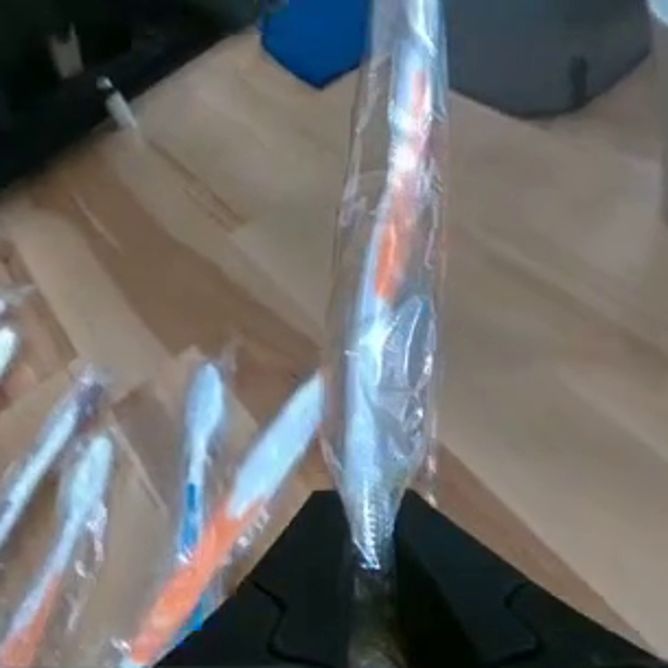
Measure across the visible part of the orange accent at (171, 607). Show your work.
True size: about 5.1 cm
Endpoints: (135, 659), (234, 518)
Size in the image = sqrt((234 - 135)^2 + (659 - 518)^2) = 172 px
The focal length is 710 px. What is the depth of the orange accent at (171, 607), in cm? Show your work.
Distance from the camera = focal length * true size / size in the image = 710 * 5.1 / 172 = 21.1 cm
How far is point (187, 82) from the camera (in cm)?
44.1
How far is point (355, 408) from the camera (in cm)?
11.1
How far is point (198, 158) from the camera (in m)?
0.385
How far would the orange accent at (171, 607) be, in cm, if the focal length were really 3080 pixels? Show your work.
Distance from the camera = focal length * true size / size in the image = 3080 * 5.1 / 172 = 91.3 cm
